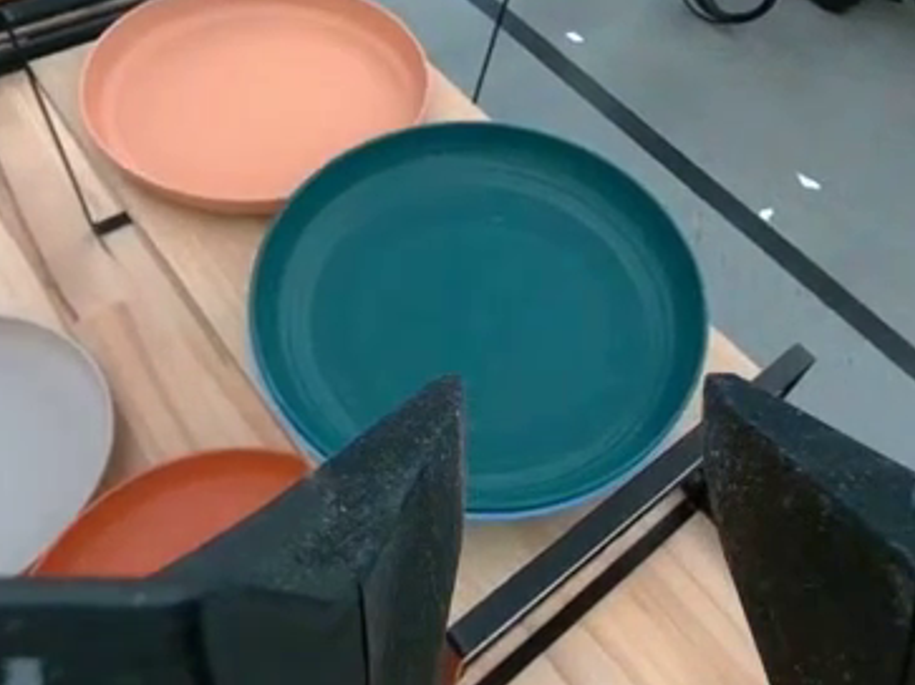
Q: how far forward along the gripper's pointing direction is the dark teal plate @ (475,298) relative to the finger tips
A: 24.0 centimeters
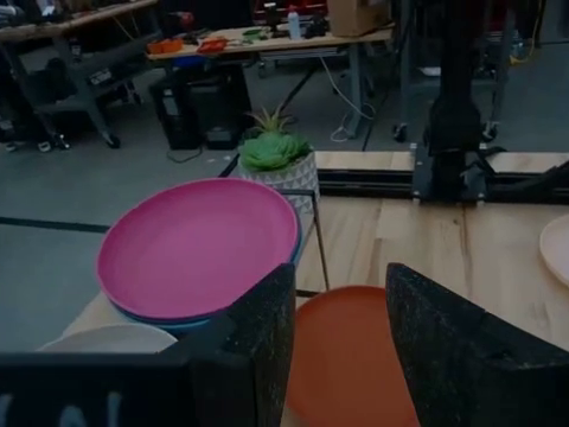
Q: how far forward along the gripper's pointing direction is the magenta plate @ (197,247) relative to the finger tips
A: 26.4 centimeters
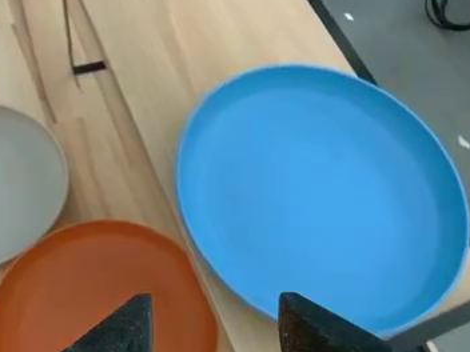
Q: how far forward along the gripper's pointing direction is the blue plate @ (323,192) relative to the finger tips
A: 19.0 centimeters
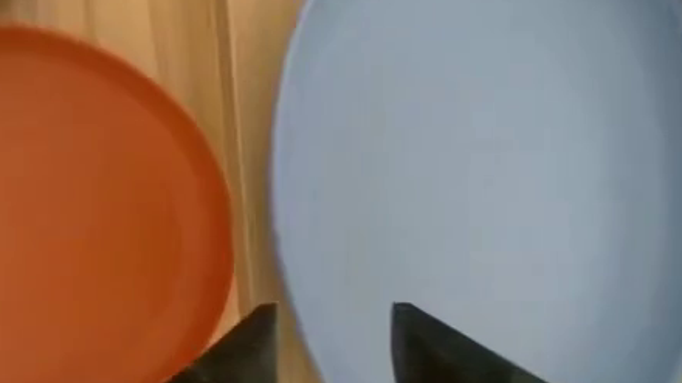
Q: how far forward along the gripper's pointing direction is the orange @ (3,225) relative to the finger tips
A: 12.8 centimeters
